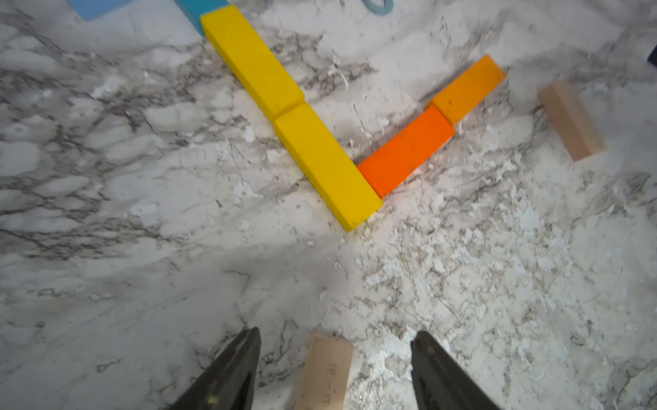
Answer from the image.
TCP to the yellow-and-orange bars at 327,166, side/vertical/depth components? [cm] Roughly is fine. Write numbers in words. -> left zero centimetres; up four centimetres; forward nine centimetres
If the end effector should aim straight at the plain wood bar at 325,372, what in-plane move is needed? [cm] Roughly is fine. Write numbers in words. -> left zero centimetres; down five centimetres
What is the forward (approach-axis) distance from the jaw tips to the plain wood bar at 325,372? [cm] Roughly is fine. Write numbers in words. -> two centimetres
